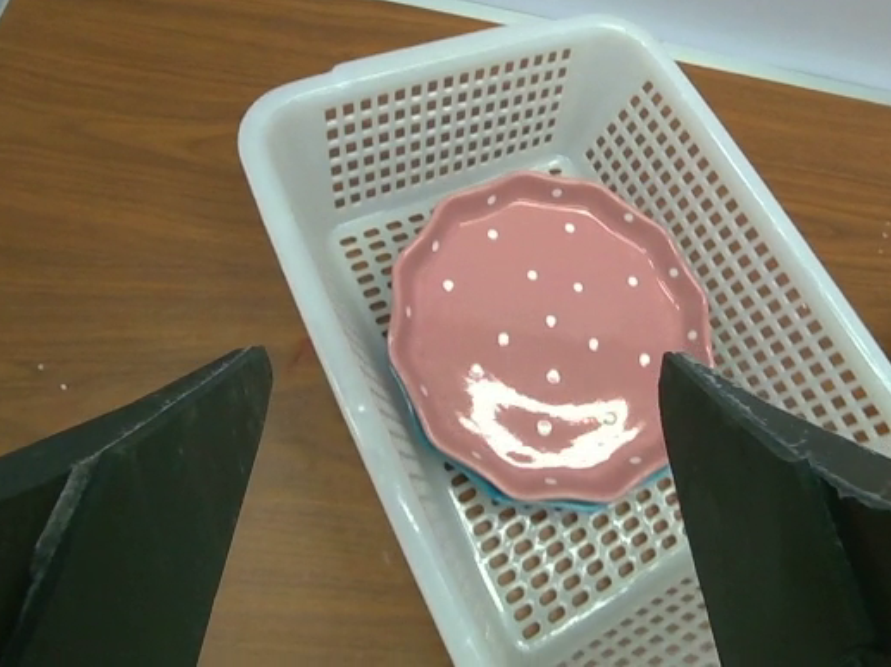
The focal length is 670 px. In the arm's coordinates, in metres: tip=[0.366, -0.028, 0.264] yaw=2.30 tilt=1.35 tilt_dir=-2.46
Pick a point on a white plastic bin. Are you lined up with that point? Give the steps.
White plastic bin: at (352, 150)
Going straight down, the gripper lands at: (403, 488)
Offset right in the image ≈ -0.039 m
Offset up in the image ≈ 0.195 m
Image right, in the arm's axes = (cos(yaw), sin(yaw)) = (cos(2.30), sin(2.30)) = (-0.666, 0.746)
Image up, in the arm's axes = (-sin(yaw), cos(yaw)) = (-0.746, -0.666)
Move = offset right * image right + offset up * image up = -0.039 * (-0.666, 0.746) + 0.195 * (-0.746, -0.666) = (-0.119, -0.159) m
New position = tip + move = (0.366, -0.028) + (-0.119, -0.159) = (0.247, -0.187) m
Length of the move = sqrt((-0.119)^2 + (-0.159)^2) = 0.199 m
Lined up (within 0.02 m)? 0.199 >= 0.02, so no
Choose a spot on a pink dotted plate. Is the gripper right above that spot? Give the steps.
Pink dotted plate: at (543, 297)
Going straight down, the gripper lands at: (403, 488)
Offset right in the image ≈ 0.082 m
Offset up in the image ≈ 0.125 m
Image right, in the arm's axes = (cos(yaw), sin(yaw)) = (cos(2.30), sin(2.30)) = (-0.666, 0.746)
Image up, in the arm's axes = (-sin(yaw), cos(yaw)) = (-0.746, -0.666)
Move = offset right * image right + offset up * image up = 0.082 * (-0.666, 0.746) + 0.125 * (-0.746, -0.666) = (-0.148, -0.022) m
New position = tip + move = (0.366, -0.028) + (-0.148, -0.022) = (0.218, -0.050) m
Length of the move = sqrt((-0.148)^2 + (-0.022)^2) = 0.150 m
Lined up (within 0.02 m)? 0.150 >= 0.02, so no
